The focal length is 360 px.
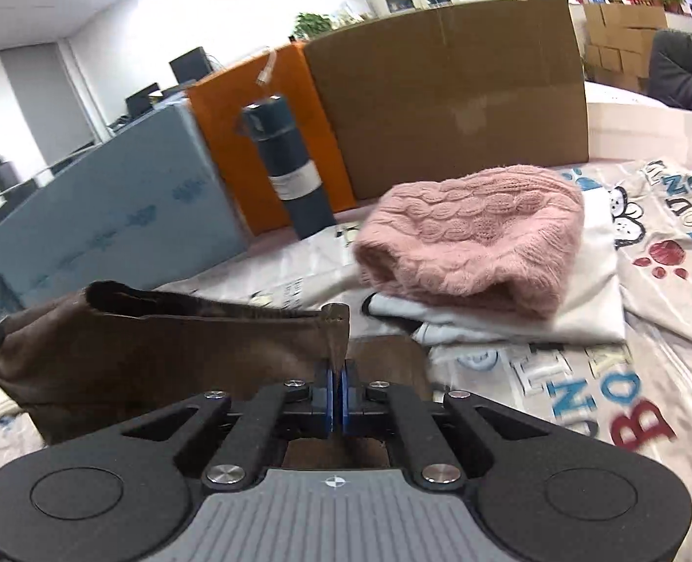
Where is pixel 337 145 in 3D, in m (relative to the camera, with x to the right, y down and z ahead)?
(-0.013, -0.208, 0.536)

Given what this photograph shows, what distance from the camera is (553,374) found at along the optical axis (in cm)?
24.8

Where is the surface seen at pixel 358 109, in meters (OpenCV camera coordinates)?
(0.020, -0.254, 0.500)

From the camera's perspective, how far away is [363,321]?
365 millimetres

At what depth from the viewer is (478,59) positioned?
0.426m

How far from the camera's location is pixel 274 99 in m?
0.422

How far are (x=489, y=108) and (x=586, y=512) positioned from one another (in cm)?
54.8

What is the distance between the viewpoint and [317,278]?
0.418m

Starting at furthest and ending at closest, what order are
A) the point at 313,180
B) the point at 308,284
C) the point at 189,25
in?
the point at 189,25
the point at 313,180
the point at 308,284

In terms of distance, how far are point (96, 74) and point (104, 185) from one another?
4.239 meters

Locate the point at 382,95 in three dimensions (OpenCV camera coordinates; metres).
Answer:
(0.055, -0.270, 0.483)

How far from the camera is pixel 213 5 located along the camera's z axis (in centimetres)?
289.1

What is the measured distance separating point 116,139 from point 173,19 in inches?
153.45

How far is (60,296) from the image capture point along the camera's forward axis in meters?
0.524

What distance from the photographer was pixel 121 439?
0.195 feet

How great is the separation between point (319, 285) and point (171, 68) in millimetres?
3809

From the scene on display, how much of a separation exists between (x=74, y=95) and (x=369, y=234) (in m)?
4.635

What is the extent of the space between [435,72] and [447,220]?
0.889 feet

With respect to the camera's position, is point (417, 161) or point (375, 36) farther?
point (417, 161)

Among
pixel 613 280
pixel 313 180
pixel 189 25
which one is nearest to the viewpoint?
pixel 613 280

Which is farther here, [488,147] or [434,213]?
[488,147]

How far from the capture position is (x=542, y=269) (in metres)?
0.234

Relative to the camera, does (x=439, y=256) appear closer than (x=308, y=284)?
Yes
